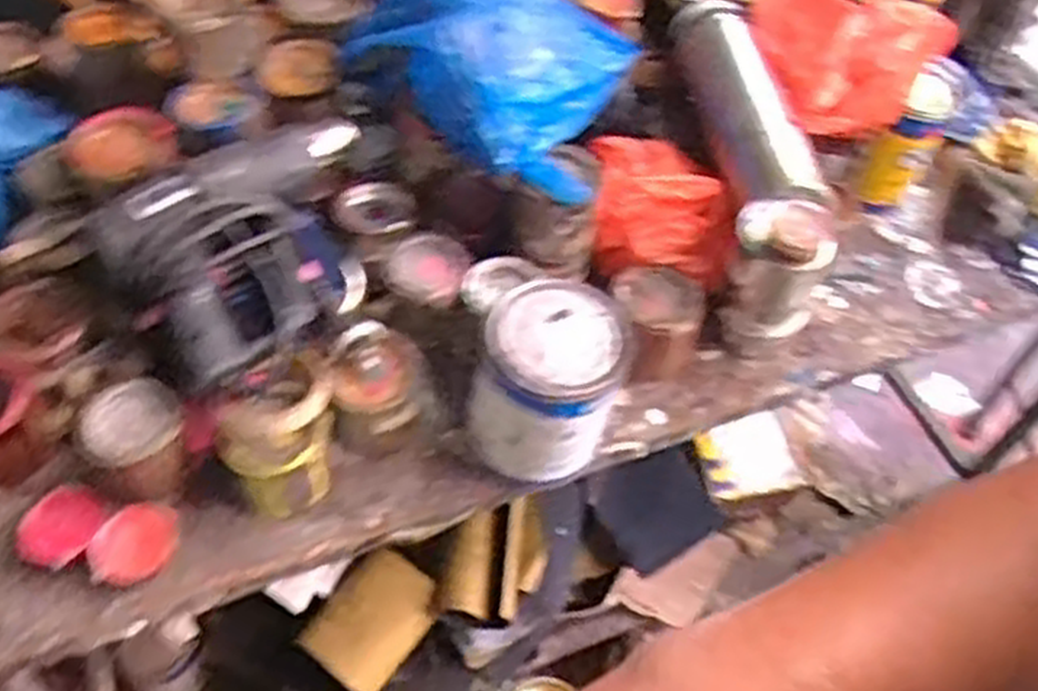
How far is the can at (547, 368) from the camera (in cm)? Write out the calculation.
Endpoints: (544, 277), (544, 484)
True size ≈ 15.5 cm
Size in pixels = 484 − 277 = 207 px
Focal length ≈ 1010 px
Distance from the camera = focal length × true size ÷ size in pixels = 1010 × 15.5 ÷ 207 = 75.6 cm
